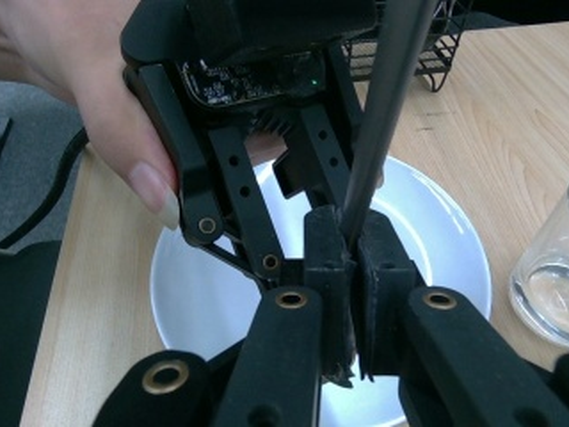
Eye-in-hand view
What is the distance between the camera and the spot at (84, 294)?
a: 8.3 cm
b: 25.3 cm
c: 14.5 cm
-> b: 25.3 cm
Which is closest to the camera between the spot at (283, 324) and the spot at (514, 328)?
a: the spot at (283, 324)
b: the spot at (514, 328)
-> a: the spot at (283, 324)
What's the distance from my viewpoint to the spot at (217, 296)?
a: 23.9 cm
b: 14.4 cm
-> a: 23.9 cm
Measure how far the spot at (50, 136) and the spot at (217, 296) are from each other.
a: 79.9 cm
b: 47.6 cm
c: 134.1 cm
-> c: 134.1 cm
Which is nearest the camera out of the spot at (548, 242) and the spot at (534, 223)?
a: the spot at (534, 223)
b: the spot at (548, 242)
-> b: the spot at (548, 242)
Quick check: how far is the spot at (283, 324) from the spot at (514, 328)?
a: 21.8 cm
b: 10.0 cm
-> a: 21.8 cm
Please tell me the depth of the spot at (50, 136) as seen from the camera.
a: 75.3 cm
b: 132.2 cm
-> b: 132.2 cm
